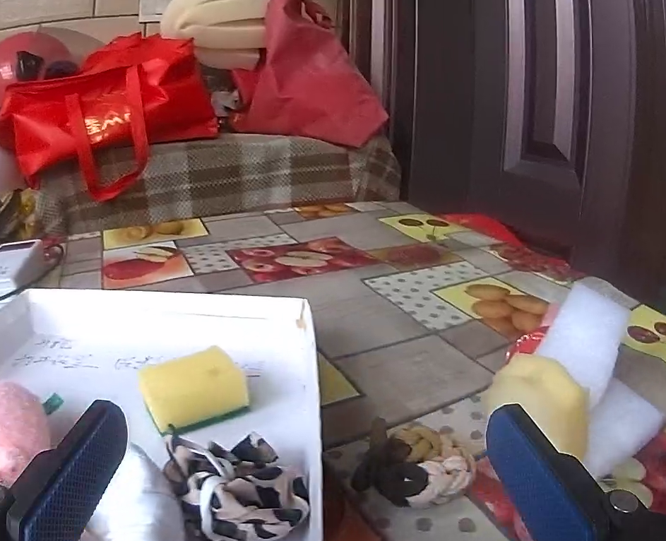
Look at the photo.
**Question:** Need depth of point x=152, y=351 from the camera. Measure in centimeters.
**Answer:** About 30.7 centimeters.

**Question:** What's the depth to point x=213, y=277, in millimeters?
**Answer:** About 457 millimeters.

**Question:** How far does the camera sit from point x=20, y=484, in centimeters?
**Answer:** About 6.2 centimeters.

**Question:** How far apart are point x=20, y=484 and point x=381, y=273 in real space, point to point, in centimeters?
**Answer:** About 44.8 centimeters.

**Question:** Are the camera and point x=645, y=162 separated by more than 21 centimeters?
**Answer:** Yes.

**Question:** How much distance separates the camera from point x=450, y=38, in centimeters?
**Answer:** About 88.4 centimeters.

